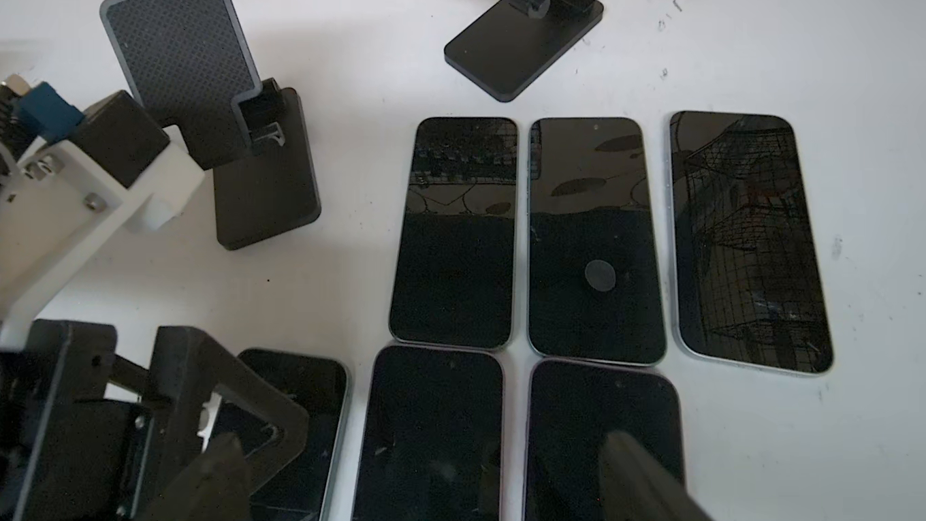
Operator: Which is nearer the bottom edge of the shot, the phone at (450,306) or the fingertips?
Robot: the fingertips
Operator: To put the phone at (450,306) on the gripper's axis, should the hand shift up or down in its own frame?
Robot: down
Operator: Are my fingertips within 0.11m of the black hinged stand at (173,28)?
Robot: no
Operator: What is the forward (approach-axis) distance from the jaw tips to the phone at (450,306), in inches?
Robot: 5.8in
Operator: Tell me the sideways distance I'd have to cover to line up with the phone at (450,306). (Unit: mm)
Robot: 18mm to the right
